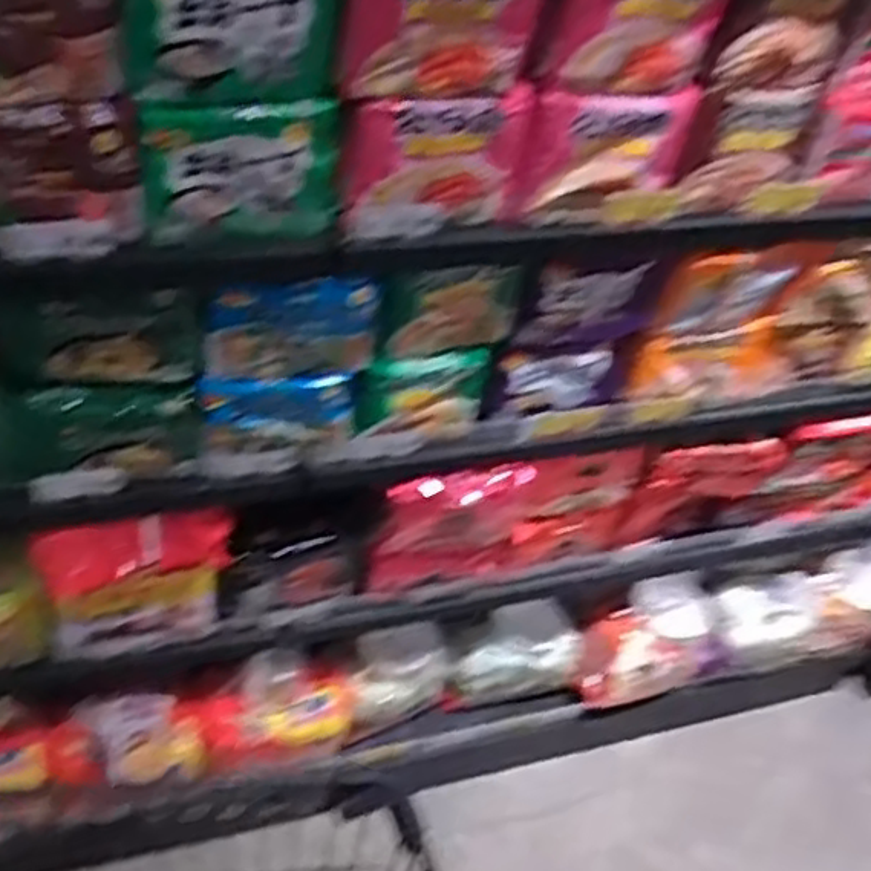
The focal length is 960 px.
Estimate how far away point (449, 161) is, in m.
0.888
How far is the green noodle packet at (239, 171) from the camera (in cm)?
86.3
